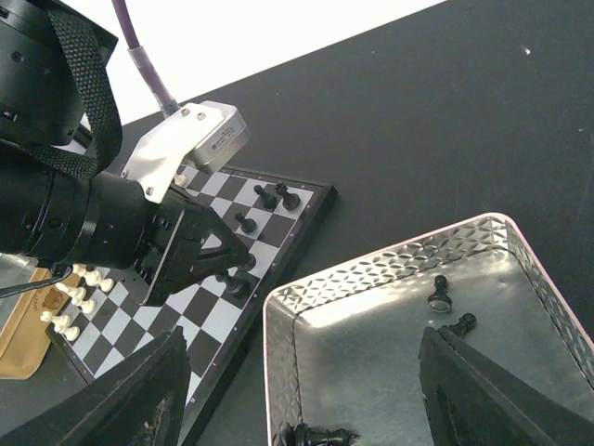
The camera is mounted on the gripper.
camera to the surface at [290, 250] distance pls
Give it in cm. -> Roughly 32.3 cm from the viewpoint.
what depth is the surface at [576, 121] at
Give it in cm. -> It's 27.5 cm away.
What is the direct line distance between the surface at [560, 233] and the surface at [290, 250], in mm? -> 199 mm or so.
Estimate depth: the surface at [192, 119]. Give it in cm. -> Its depth is about 22.3 cm.
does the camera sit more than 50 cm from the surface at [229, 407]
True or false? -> false
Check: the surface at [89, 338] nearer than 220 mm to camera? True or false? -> false
